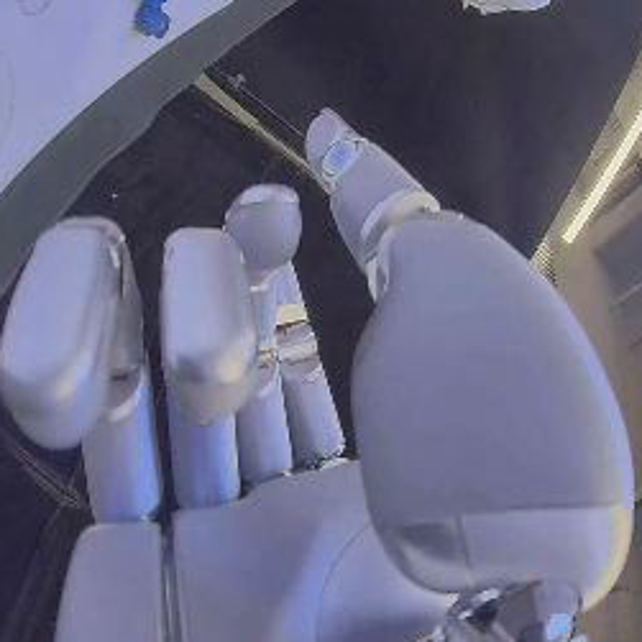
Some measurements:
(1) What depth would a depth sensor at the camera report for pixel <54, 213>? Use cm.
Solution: About 22.0 cm
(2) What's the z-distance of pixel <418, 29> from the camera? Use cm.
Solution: About 83.1 cm
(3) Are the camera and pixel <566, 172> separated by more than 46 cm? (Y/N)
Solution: Y
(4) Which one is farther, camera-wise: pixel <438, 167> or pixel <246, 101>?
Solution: Pixel <438, 167>
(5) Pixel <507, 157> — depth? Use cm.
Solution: About 102.7 cm
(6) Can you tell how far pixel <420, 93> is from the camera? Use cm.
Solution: About 94.5 cm
